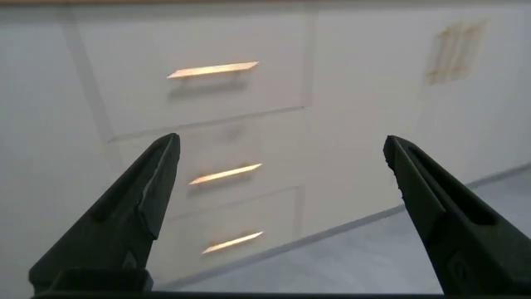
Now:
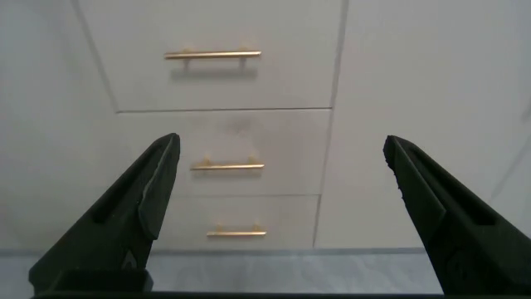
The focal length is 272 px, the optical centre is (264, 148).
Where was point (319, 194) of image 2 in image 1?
[297, 182]
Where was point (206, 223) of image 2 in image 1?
[199, 242]
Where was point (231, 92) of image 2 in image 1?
[224, 103]
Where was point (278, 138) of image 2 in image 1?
[264, 138]
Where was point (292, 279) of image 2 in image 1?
[288, 268]
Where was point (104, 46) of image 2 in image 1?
[106, 74]
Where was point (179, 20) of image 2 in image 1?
[182, 44]
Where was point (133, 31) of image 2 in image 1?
[137, 58]
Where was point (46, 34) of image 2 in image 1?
[41, 69]
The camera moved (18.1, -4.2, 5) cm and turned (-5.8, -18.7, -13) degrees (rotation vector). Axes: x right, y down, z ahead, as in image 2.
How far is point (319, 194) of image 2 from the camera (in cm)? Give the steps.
Match in image 1: (297, 182)
Lens distortion: small
Corrected for the turn = (297, 182) rotated by (5.8, 18.7, 13) degrees = (386, 174)
Parallax in x = 386 - 319 = 67 px
Pixels from centre = 386 - 264 = 122 px
Depth = (focal length * move right - pixels from centre * move ahead) / parallax = (272 * 18.1 - 122 * 5) / 67 = (4923.2 - 610) / 67 = 4313.2 / 67 = 64.4 cm
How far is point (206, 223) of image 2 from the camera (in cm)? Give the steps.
Match in image 1: (199, 242)
Lens distortion: small
Corrected for the turn = (199, 242) rotated by (5.8, 18.7, 13) degrees = (274, 203)
Parallax in x = 274 - 206 = 68 px
Pixels from centre = 274 - 264 = 10 px
Depth = (focal length * move right - pixels from centre * move ahead) / parallax = (272 * 18.1 - 10 * 5) / 68 = (4923.2 - 50) / 68 = 4873.2 / 68 = 71.7 cm
